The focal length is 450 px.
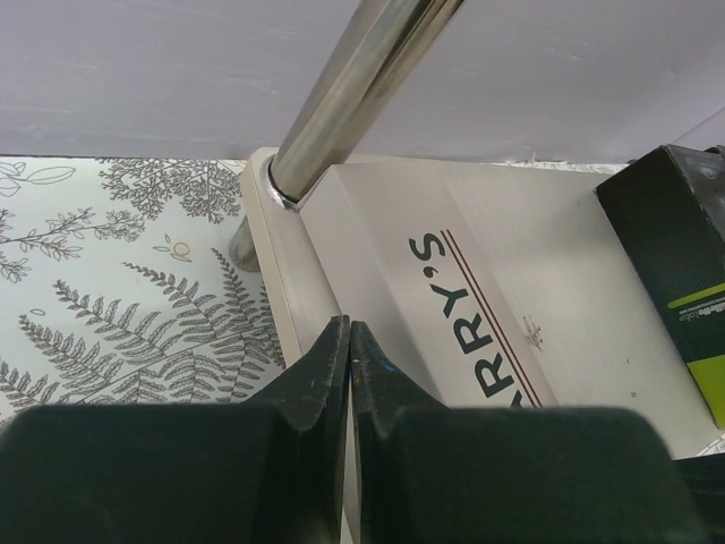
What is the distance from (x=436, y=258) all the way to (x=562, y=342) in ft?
0.390

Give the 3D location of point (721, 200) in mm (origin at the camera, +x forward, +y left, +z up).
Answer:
(304, -254, 53)

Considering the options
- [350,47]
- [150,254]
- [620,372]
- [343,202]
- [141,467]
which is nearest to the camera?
[141,467]

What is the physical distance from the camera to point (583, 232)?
299mm

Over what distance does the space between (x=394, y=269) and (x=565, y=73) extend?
29.3cm

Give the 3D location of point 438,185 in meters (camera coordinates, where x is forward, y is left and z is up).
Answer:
(0.192, -0.037, 0.039)

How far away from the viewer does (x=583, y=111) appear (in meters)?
0.416

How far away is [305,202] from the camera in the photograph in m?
0.179

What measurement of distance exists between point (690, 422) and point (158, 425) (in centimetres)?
32.8

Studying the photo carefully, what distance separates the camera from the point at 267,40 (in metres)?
0.217

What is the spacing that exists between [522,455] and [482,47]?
0.306 m

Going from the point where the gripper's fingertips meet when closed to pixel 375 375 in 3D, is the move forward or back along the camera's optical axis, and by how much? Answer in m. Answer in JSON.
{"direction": "back", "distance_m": 0.055}

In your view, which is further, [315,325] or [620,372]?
[620,372]

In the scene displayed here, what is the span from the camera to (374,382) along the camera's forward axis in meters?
0.090

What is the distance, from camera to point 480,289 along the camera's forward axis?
0.169 meters

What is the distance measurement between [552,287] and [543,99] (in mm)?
196

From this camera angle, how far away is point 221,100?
23.9 centimetres

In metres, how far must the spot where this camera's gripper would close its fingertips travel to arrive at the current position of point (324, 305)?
0.026

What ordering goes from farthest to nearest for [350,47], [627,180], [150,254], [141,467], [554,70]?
1. [554,70]
2. [627,180]
3. [150,254]
4. [350,47]
5. [141,467]

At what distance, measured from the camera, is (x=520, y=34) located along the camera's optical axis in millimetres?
288

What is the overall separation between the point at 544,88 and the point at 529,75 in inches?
1.26

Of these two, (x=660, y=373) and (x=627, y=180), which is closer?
(x=660, y=373)

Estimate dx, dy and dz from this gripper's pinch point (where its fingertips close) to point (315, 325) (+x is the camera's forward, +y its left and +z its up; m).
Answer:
(0.017, 0.013, -0.001)

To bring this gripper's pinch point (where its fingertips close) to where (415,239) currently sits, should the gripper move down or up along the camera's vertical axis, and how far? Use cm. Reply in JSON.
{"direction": "up", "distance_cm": 3.1}

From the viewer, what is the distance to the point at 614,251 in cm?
31.0

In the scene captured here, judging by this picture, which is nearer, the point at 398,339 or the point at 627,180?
the point at 398,339

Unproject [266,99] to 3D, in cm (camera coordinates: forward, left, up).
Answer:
(25.1, 4.9, 10.0)
